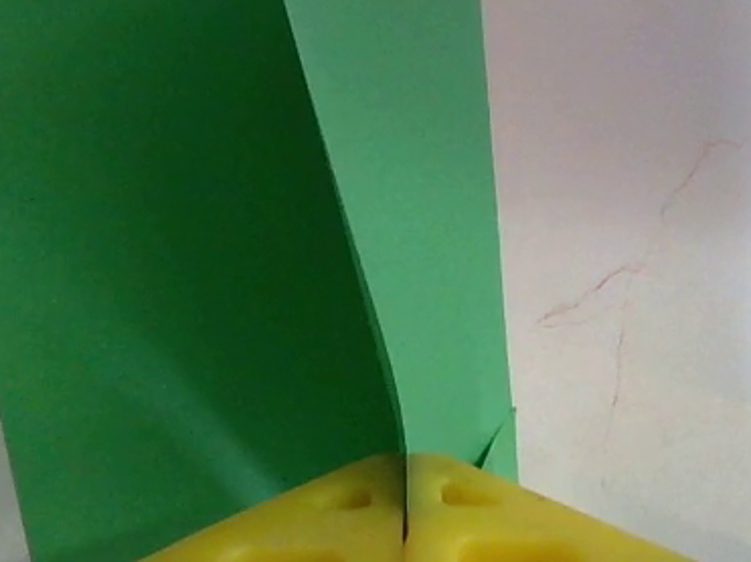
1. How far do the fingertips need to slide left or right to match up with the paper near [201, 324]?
left by 3.1 cm
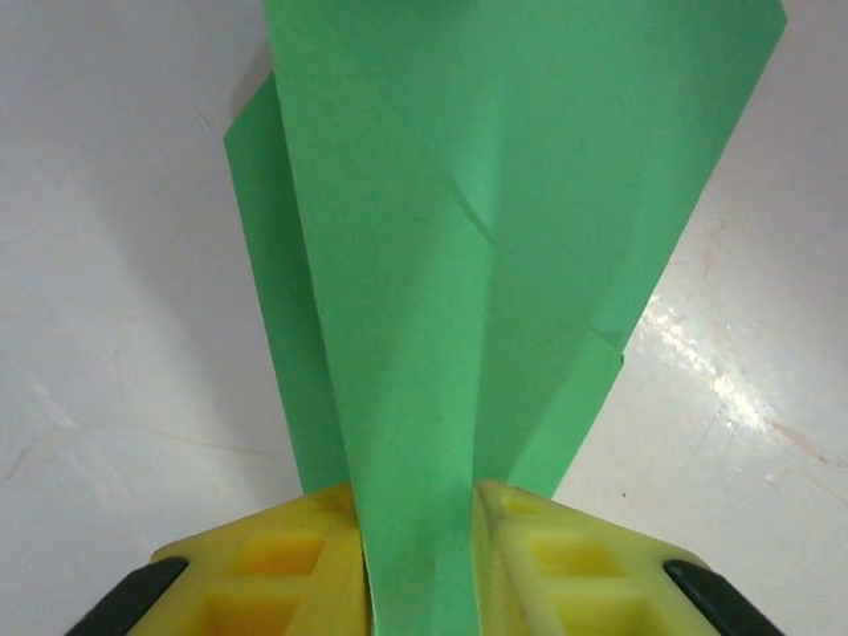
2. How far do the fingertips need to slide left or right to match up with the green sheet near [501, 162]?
right by 1.6 cm
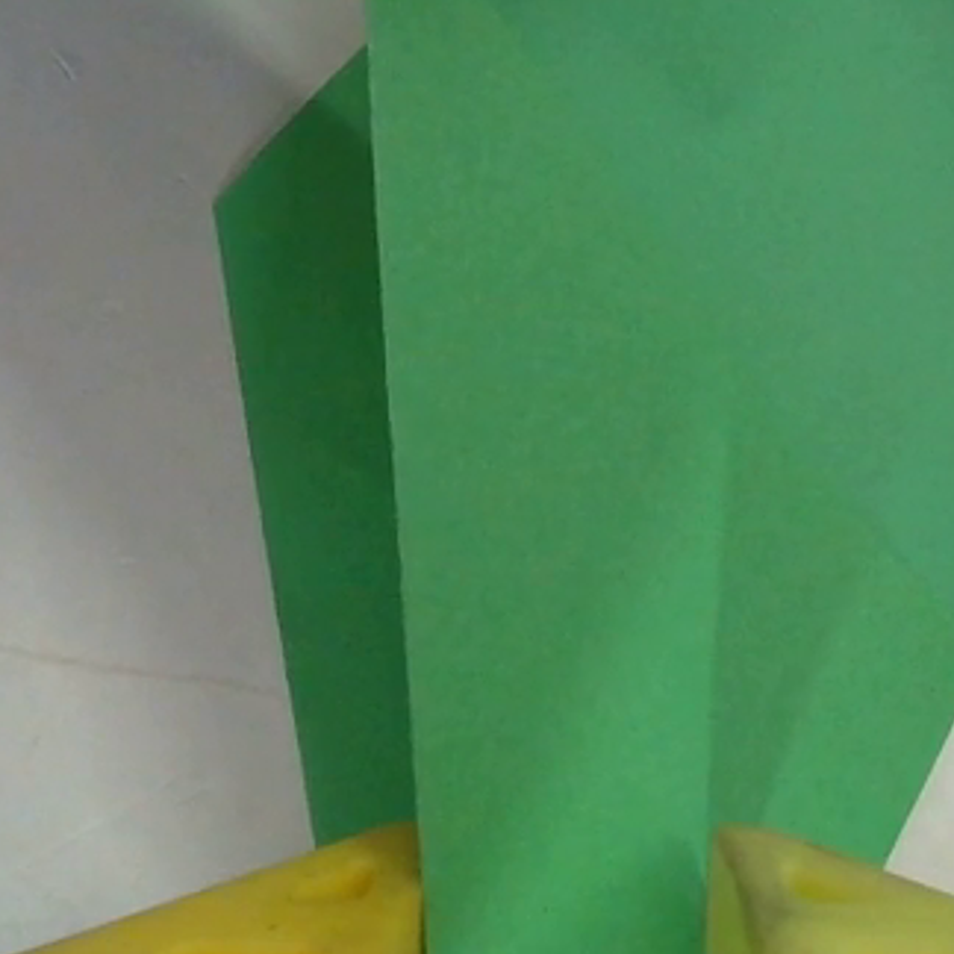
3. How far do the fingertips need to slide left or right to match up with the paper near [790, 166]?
right by 2.2 cm
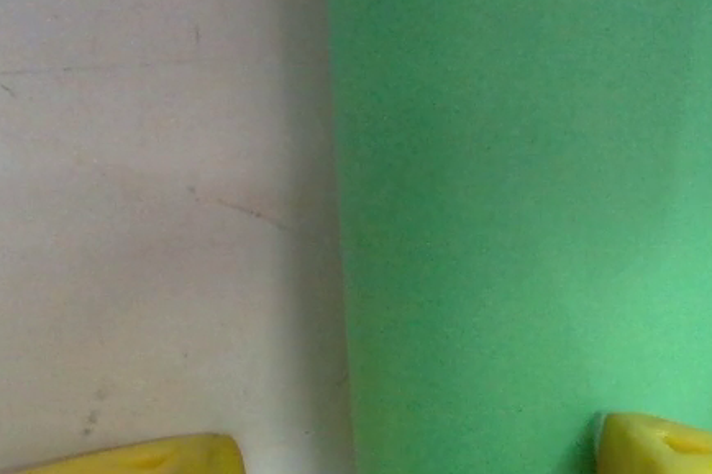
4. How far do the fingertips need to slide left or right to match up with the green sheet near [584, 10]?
right by 2.3 cm
